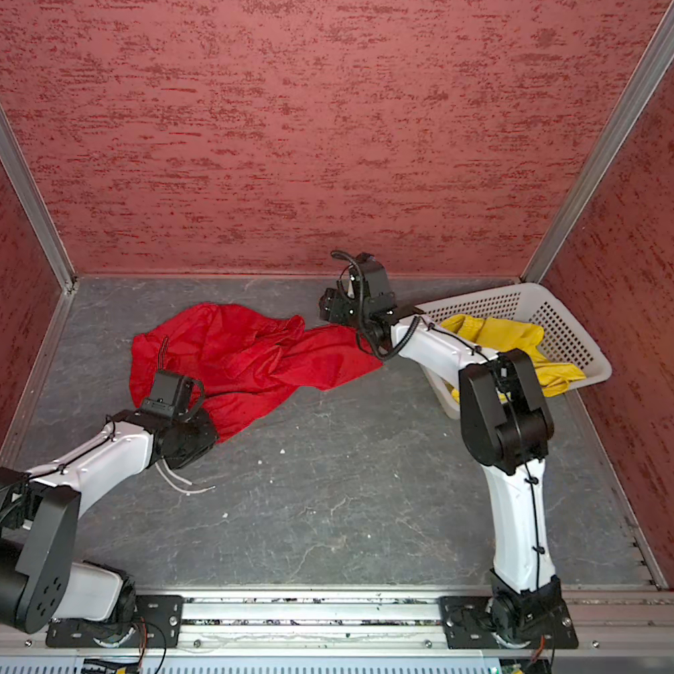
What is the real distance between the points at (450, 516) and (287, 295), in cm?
61.2
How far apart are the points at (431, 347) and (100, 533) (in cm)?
64.1
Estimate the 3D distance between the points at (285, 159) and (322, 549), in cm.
75.1
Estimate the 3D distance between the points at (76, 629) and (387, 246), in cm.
98.7
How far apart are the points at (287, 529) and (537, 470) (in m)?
0.429
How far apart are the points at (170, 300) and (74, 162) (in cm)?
36.9
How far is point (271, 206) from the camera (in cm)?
110.7
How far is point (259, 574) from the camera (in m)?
0.801
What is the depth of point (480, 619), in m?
0.750
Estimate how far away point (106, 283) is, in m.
1.229
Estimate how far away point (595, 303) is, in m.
1.040
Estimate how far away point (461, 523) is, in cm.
86.3
